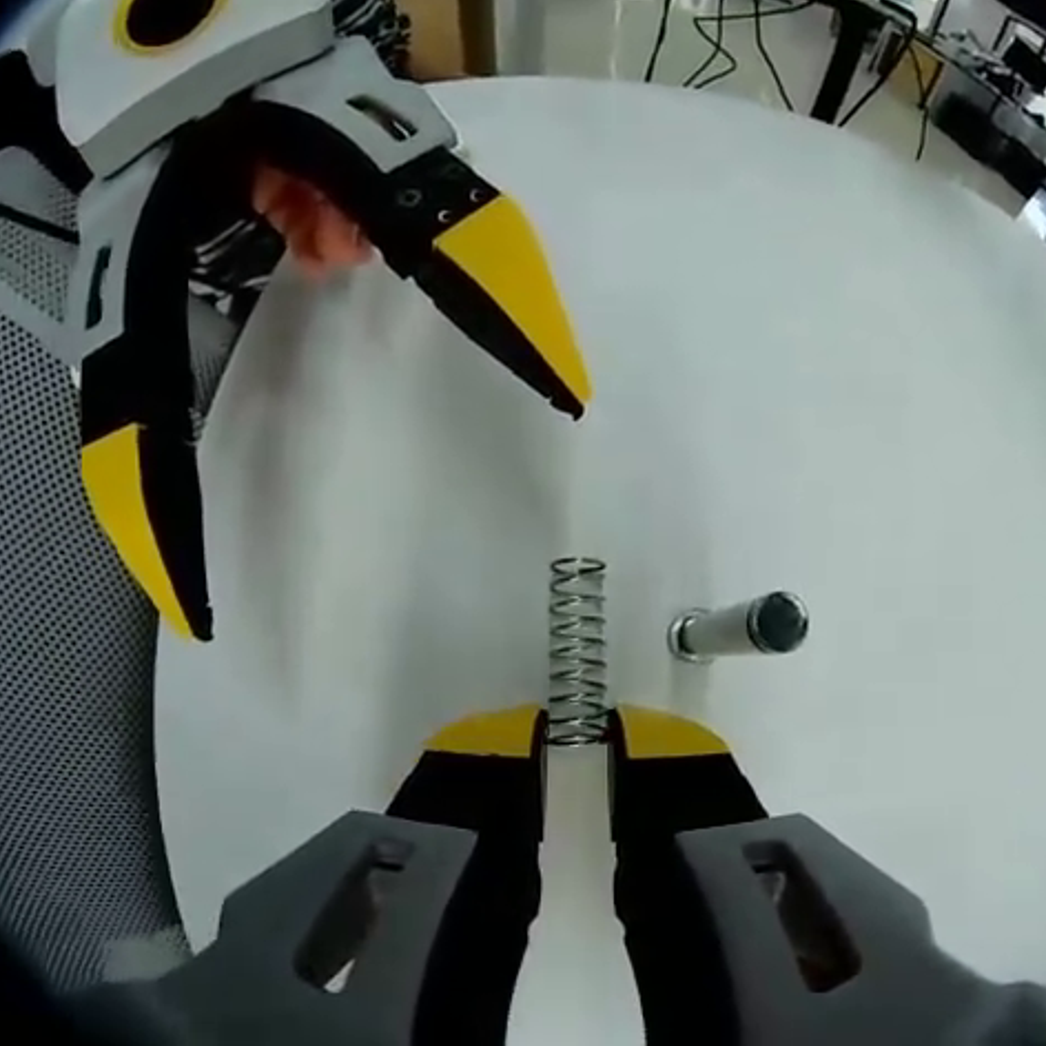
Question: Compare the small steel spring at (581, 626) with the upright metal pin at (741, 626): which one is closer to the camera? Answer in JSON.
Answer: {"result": "upright metal pin"}

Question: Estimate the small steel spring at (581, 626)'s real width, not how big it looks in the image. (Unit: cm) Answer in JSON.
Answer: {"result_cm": 1.6}

